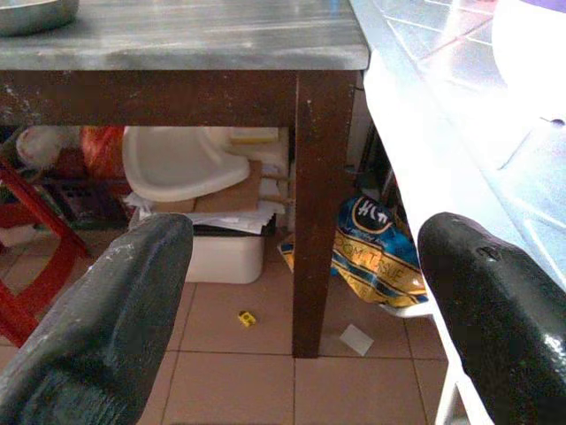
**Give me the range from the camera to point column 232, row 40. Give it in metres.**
0.358 metres.

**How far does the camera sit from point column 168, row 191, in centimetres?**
85.7 centimetres.

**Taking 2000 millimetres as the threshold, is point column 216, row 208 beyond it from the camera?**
No.

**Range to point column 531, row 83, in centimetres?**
21.1 centimetres.

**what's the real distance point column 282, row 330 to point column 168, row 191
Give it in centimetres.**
44.7 centimetres.

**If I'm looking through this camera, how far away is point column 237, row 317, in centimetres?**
93.5 centimetres.

